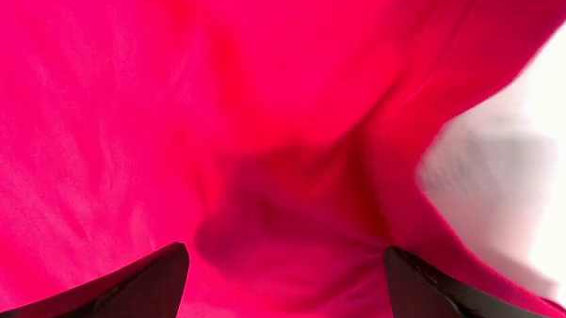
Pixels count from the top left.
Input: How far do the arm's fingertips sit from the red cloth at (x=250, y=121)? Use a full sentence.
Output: The straight-line distance between the gripper tips and the red cloth is 2.1 inches.
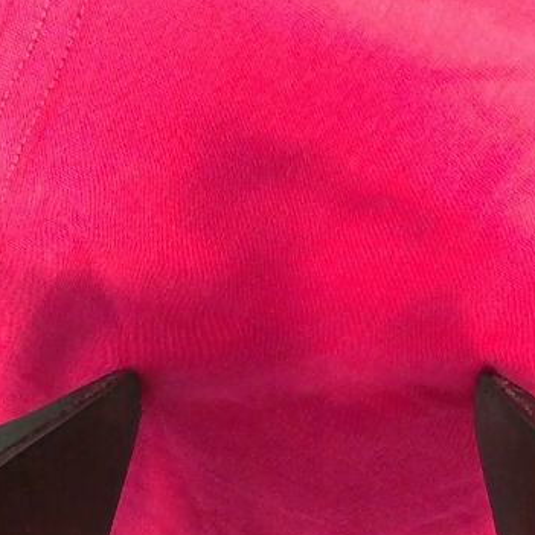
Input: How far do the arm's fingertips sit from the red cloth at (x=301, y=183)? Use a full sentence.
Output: The straight-line distance between the gripper tips and the red cloth is 1.9 inches.
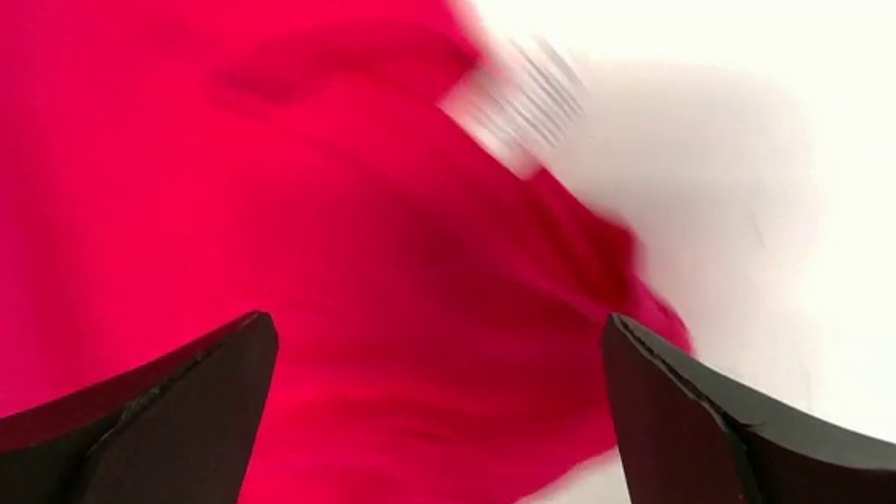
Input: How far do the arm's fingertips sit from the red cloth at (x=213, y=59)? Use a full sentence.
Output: The straight-line distance between the gripper tips and the red cloth is 5.4 inches.
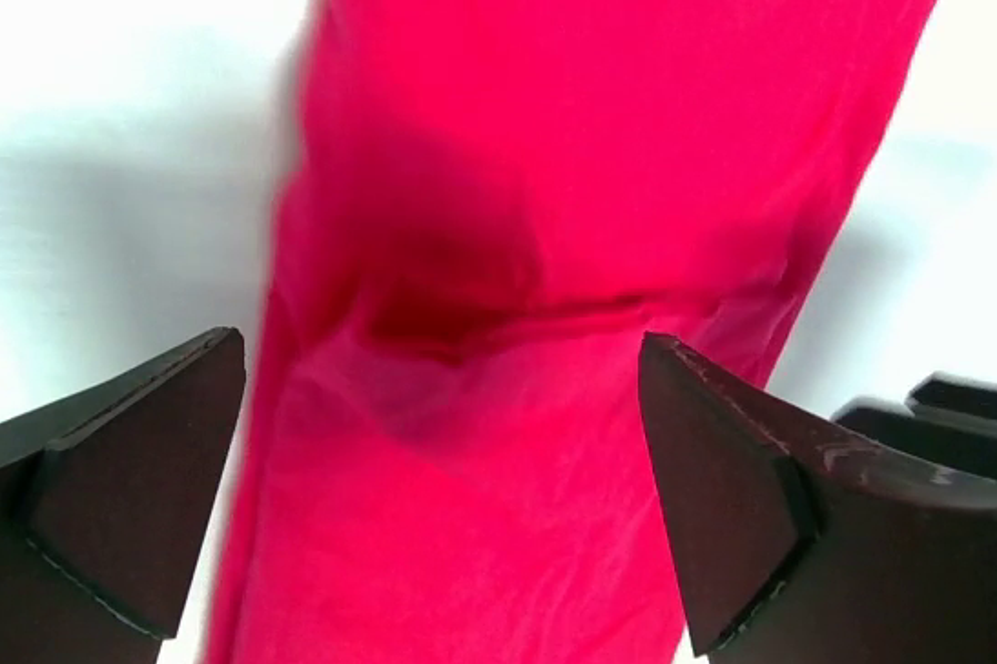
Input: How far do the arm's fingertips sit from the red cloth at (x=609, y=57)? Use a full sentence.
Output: The straight-line distance between the gripper tips and the red cloth is 4.6 inches.
